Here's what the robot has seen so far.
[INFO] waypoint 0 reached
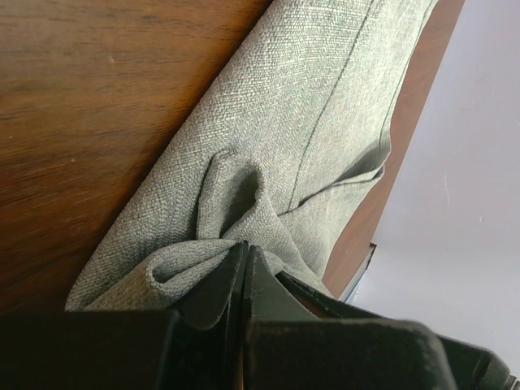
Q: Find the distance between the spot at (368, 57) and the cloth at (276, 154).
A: approx. 3.7in
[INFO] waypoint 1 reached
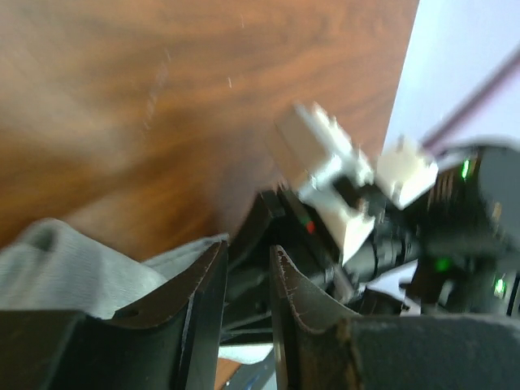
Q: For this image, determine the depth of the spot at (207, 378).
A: approx. 3.9in
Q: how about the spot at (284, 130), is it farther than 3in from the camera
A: yes
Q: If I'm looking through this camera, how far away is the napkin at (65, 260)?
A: approx. 5.7in
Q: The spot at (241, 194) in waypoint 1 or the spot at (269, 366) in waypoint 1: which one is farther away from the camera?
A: the spot at (269, 366) in waypoint 1
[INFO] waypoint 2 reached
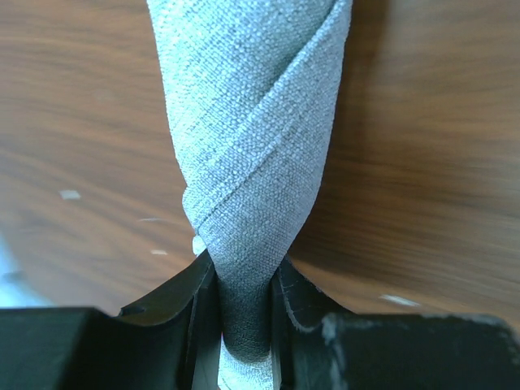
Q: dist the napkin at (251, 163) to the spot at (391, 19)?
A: approx. 2.3in
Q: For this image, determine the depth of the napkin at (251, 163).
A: approx. 3.5in
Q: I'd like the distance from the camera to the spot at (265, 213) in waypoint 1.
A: approx. 7.1in
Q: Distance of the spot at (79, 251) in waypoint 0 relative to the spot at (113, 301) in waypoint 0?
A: approx. 0.7in
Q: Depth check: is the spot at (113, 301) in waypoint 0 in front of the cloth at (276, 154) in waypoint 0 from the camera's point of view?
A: yes
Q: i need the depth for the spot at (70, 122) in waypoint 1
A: approx. 5.3in
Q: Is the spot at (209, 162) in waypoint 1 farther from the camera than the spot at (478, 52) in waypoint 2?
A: yes
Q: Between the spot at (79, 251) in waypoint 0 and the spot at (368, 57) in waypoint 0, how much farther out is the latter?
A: approx. 4.0in
